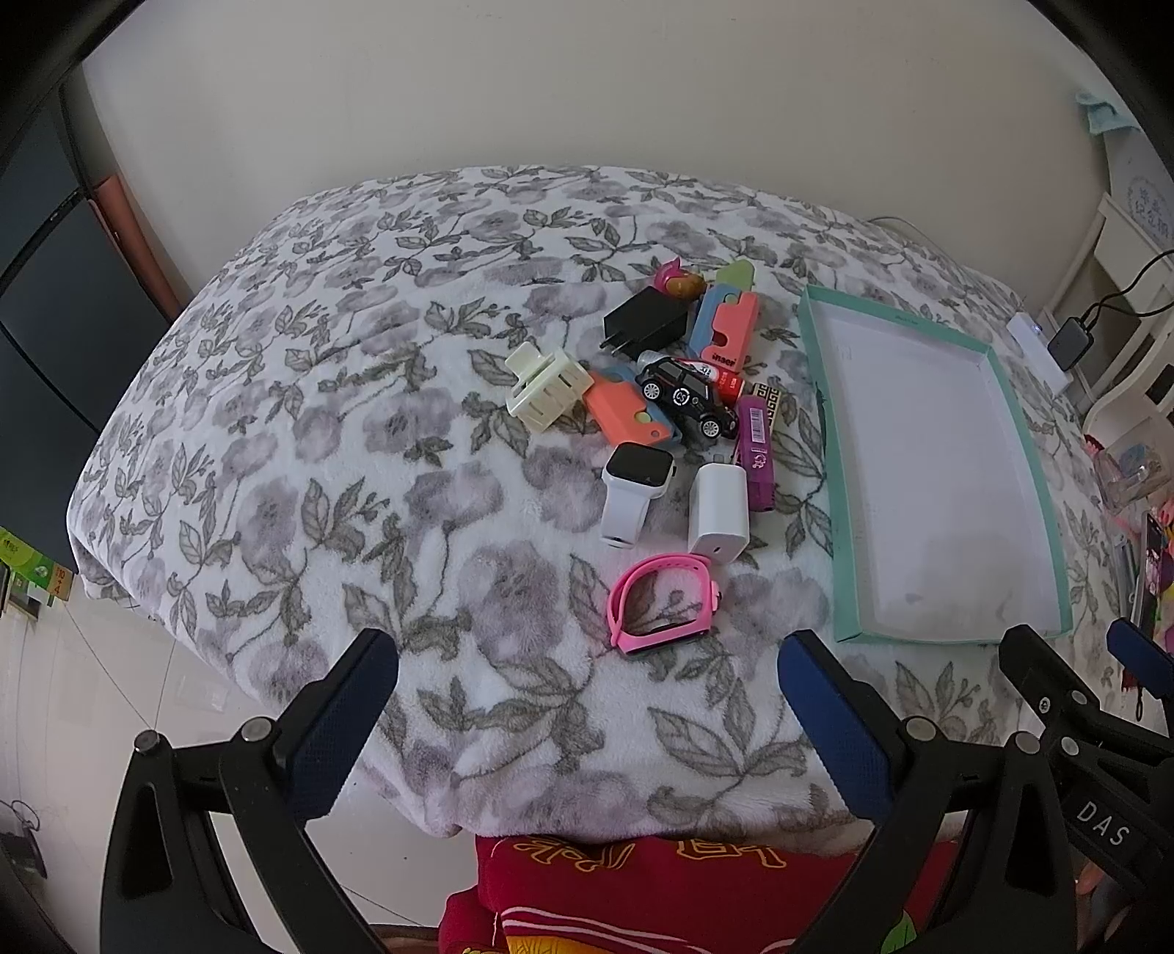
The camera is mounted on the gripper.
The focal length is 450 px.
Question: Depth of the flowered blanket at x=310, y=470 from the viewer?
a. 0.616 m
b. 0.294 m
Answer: b

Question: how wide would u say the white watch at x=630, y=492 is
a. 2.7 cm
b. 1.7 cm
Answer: a

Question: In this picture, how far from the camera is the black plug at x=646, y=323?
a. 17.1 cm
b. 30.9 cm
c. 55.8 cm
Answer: b

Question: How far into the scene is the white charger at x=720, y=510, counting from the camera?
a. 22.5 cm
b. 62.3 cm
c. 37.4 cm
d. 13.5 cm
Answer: a

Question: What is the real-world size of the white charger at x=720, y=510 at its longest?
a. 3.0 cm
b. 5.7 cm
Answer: b

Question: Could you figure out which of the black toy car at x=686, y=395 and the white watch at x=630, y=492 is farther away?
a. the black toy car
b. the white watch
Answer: a

